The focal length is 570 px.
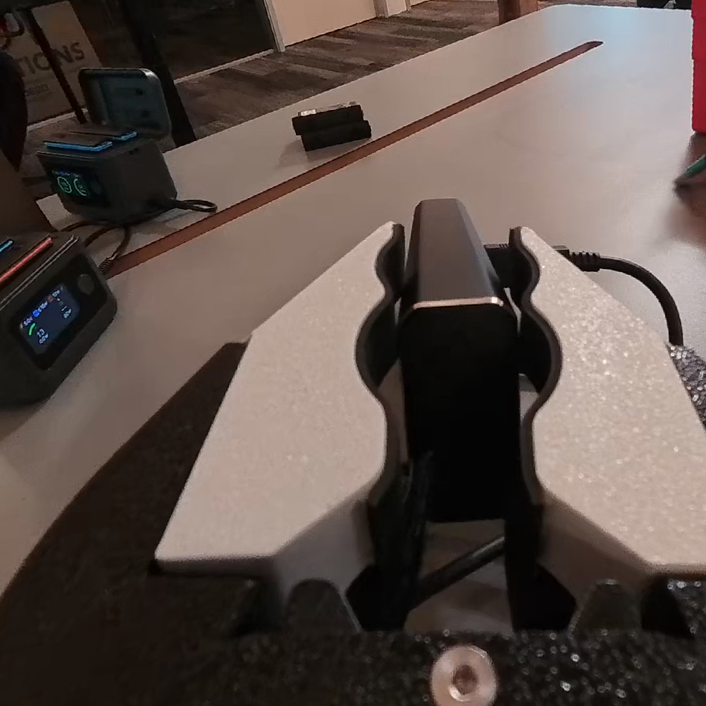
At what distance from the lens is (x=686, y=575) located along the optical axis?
60 mm

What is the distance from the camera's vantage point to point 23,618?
0.225 feet

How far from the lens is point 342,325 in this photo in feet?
0.330

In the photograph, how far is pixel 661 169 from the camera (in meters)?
0.325

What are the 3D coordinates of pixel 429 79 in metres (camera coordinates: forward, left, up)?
(0.550, -0.081, 0.283)

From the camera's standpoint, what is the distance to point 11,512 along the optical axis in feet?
0.809

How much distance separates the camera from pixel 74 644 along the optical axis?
2.57 inches

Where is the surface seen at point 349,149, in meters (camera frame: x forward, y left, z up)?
(0.450, 0.000, 0.167)

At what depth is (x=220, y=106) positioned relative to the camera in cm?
312.8

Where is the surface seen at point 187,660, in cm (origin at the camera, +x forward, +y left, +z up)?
(6.2, 1.5, -2.9)

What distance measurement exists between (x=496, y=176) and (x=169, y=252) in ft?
0.711

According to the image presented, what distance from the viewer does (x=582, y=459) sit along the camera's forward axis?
0.237 ft

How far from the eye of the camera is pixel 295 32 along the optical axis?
393.2 cm
